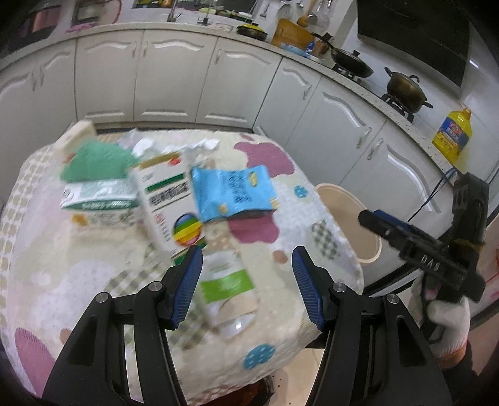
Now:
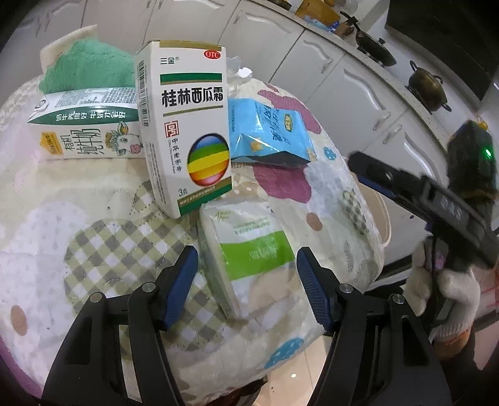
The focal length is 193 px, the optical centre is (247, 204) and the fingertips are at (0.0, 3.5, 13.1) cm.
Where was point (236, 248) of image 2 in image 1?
[211, 283]
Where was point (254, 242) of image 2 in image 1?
[222, 279]
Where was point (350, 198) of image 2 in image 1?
[319, 229]
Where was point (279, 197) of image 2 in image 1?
[248, 242]
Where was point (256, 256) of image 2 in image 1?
[223, 288]
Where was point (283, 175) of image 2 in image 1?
[253, 223]
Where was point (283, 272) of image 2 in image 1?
[244, 297]
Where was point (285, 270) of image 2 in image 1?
[246, 296]
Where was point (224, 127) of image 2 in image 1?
[192, 207]
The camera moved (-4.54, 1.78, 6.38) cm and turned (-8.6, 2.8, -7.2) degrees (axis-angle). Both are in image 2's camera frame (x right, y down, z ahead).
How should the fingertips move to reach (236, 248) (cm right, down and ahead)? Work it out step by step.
Same point in image 1: (211, 283)
Lens distortion: too large to triangulate
Depth: about 11.2 cm
Right of the camera = (x - centre x) * depth / focal length = (236 - 247) * 11.2 / 193 = -0.6 cm
Down from the camera = (y - centre y) * depth / focal length = (248 - 204) * 11.2 / 193 = 2.6 cm
From the fingertips = (right, down, depth) - fingertips = (-0.6, 2.6, 11.2) - (0.0, 3.5, 13.1) = (-0.6, -0.9, -1.9) cm
Would closing now pinch that exact spot? maybe
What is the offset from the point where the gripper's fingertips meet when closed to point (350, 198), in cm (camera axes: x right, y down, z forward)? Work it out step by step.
Same point in image 1: (319, 229)
Lens distortion: too large to triangulate
Depth: about 24.9 cm
Right of the camera: about 14.8 cm
Down from the camera: about -0.9 cm
From the fingertips = (right, down, depth) - fingertips = (14.8, -0.9, 24.9) - (0.0, 3.5, 13.1) = (14.8, -4.4, 11.8) cm
Would closing now pinch that exact spot? no
